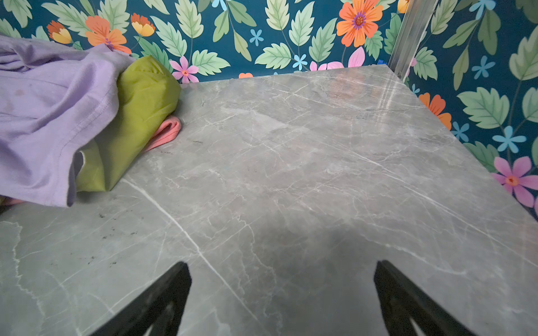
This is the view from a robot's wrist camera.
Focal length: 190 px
Moving the olive-green cloth at (148, 86) the greatest distance sideways to touch a side border, which border, left or right, would it touch? Answer in JSON.
Answer: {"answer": "right"}
For a person standing where the camera is and facing the same way, which hand, left or right, is nearer to the olive-green cloth at (148, 86)? Answer in JSON.
Answer: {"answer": "left"}
